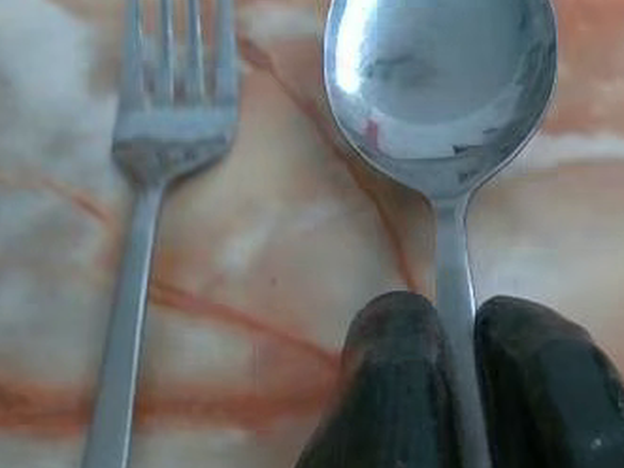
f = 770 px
- distance from camera to the spot at (534, 387): 7.7 cm
- distance from camera to the spot at (560, 333): 8.9 cm
- distance from camera to the spot at (398, 378): 8.3 cm
- distance from camera to the spot at (178, 304): 11.5 cm
- distance from camera to the spot at (340, 91): 13.8 cm
- distance from camera to the spot at (393, 136): 13.3 cm
- distance between the spot at (534, 387) and the spot at (340, 91): 7.6 cm
- the spot at (402, 350) depth (from camera): 9.1 cm
